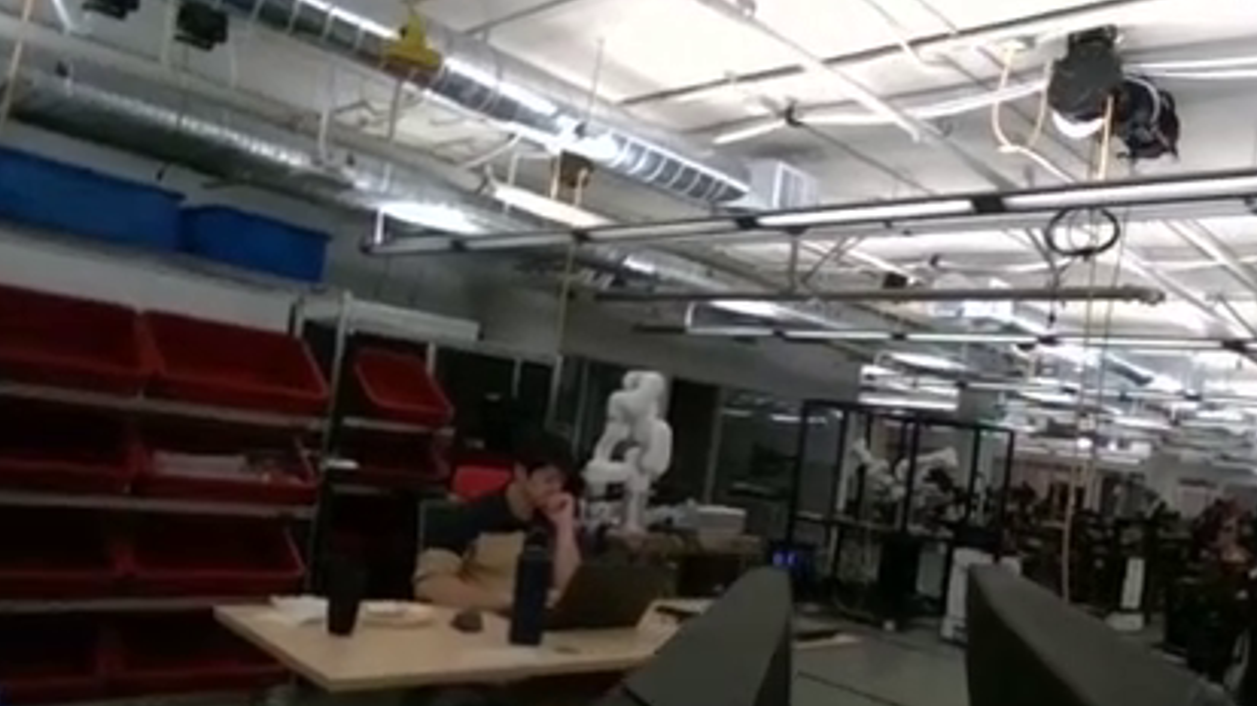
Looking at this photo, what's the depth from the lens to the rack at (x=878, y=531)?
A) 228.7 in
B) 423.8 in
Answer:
A) 228.7 in
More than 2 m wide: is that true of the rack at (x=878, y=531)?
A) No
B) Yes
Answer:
A) No
